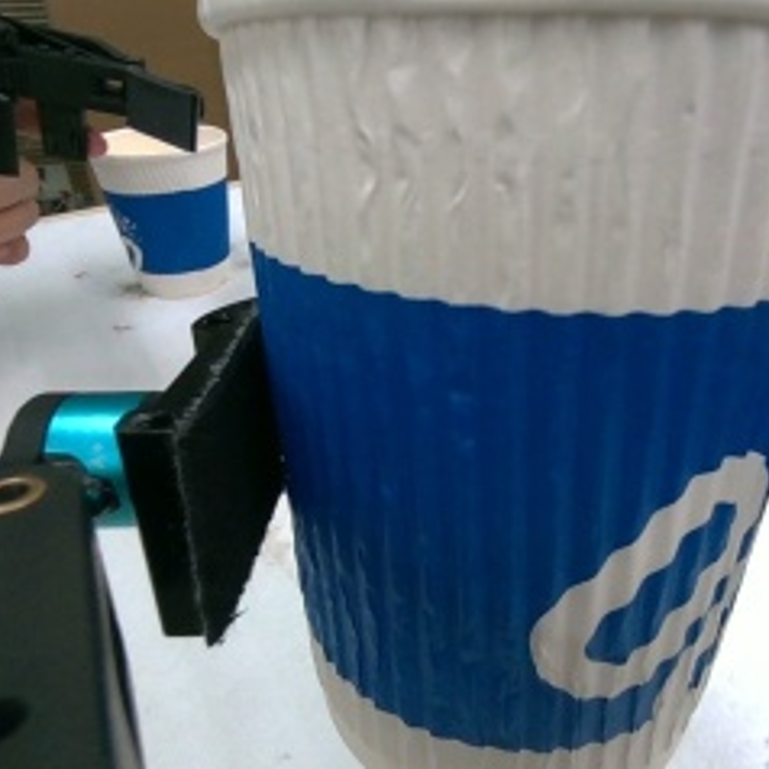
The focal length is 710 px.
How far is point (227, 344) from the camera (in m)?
0.088
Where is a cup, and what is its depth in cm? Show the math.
Location: (163, 182)
Edges: (111, 211), (227, 211)
Apparent span = 227 - 111 = 116 px
Physical span ≈ 6.5 cm
Distance = focal length × physical span / apparent span = 710 × 6.5 / 116 = 39.8 cm
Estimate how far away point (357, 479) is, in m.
0.076
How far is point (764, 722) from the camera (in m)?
0.201
